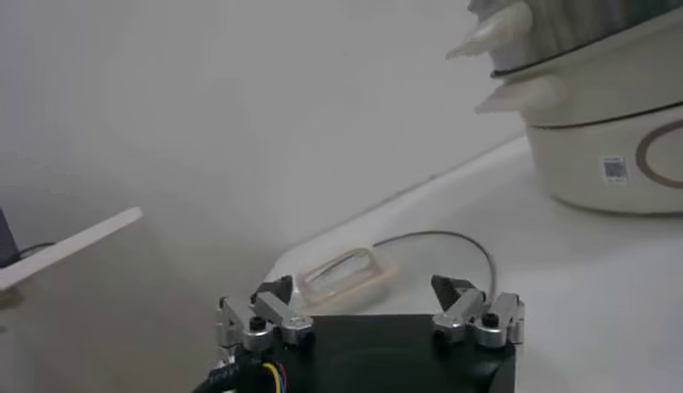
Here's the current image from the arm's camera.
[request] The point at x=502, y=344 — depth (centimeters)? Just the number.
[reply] 14.8
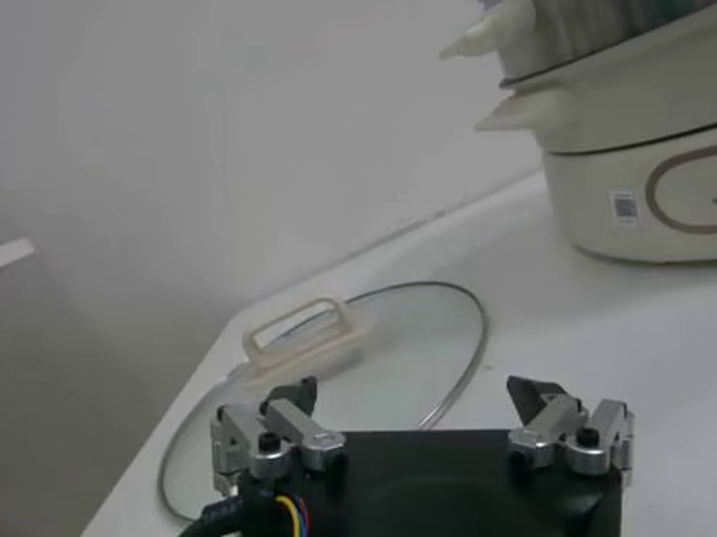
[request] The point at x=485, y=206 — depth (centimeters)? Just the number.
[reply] 63.5
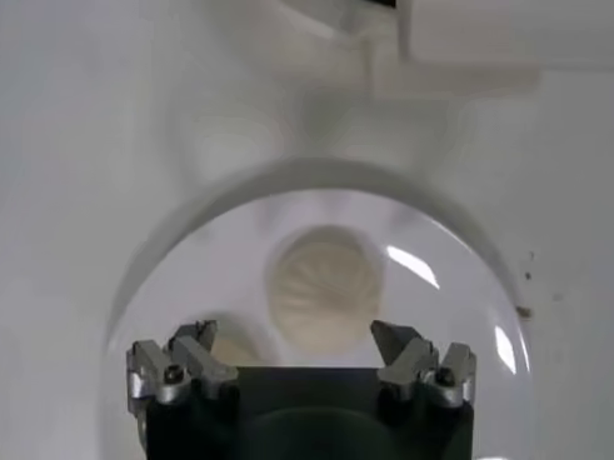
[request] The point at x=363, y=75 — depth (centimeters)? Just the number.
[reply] 30.2
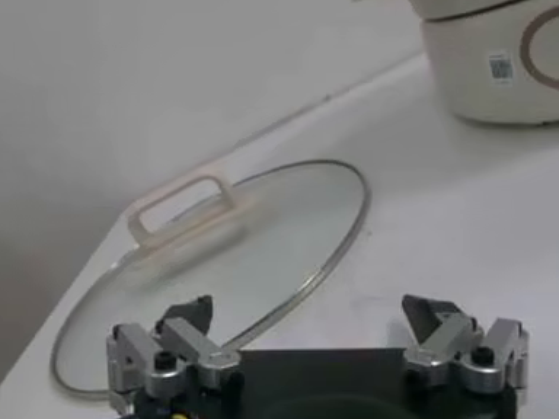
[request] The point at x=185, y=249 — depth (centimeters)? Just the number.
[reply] 44.3
